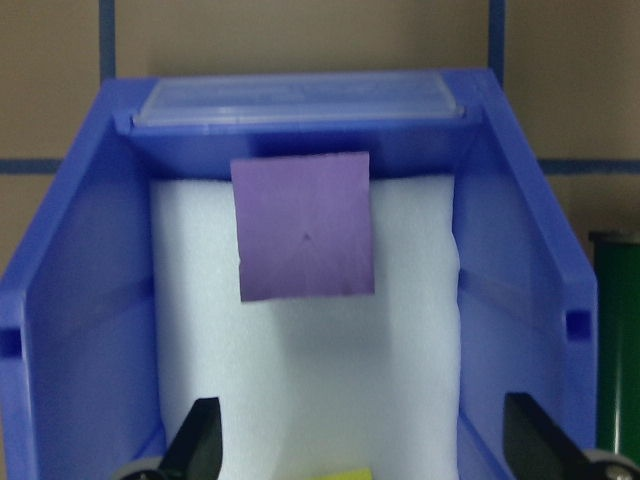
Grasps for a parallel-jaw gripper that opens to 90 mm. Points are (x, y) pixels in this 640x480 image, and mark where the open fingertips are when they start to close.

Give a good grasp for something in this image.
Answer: [[226, 231], [386, 221]]

